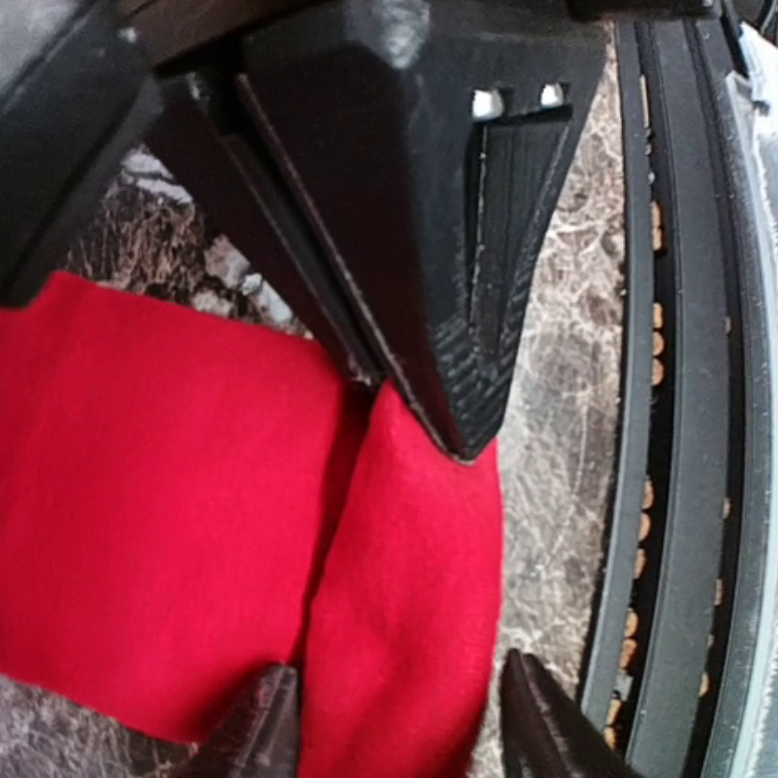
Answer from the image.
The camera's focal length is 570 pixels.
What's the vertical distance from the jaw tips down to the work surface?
0.015 m.

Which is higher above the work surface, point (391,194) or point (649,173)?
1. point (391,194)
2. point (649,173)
1.

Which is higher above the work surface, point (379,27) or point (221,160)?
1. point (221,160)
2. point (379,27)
2.

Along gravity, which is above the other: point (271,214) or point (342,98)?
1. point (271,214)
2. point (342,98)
2.

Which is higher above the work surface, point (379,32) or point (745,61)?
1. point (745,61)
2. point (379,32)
2.

